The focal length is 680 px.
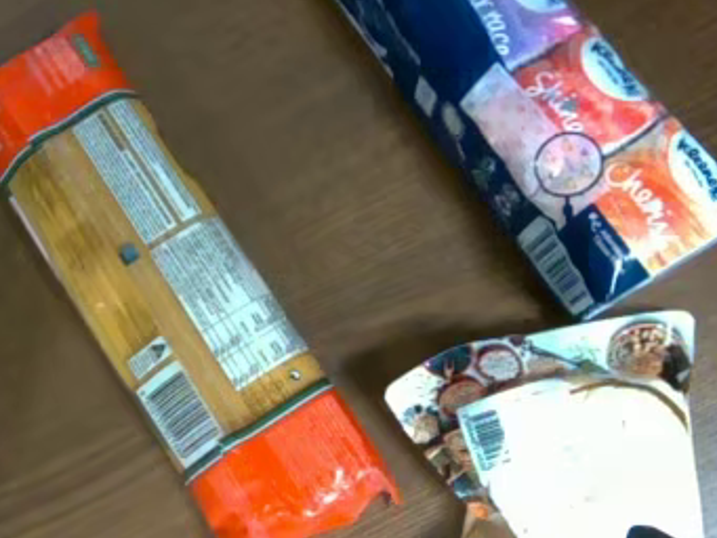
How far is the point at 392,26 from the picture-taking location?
0.34 m

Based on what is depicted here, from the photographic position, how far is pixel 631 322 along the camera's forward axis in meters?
0.33

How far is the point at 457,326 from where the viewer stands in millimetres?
348

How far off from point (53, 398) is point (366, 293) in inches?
6.76

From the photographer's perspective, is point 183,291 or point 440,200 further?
point 440,200

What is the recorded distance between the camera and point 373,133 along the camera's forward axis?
0.37 meters

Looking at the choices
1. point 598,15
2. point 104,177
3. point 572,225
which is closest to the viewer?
point 572,225

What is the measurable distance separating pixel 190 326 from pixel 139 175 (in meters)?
0.08

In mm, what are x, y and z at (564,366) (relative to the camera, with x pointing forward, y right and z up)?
(315, 91, -44)

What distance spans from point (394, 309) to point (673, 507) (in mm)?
152

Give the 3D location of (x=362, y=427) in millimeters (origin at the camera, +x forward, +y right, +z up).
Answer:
(317, 2, -74)

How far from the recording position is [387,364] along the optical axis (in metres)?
0.34

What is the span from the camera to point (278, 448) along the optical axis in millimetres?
299

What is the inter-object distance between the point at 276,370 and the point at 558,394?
0.12 m

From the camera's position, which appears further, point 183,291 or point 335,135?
point 335,135

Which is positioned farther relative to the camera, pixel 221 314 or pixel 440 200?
pixel 440 200

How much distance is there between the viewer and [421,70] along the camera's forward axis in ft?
1.10

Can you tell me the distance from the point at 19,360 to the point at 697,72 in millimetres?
384

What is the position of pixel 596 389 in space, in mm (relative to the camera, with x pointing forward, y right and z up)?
(305, 102, -53)

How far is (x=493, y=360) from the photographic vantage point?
12.14 inches

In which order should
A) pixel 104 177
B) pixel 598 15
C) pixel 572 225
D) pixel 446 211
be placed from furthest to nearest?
pixel 598 15 → pixel 446 211 → pixel 104 177 → pixel 572 225

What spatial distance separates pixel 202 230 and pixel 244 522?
0.14 m

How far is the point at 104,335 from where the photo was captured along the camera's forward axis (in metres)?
0.32
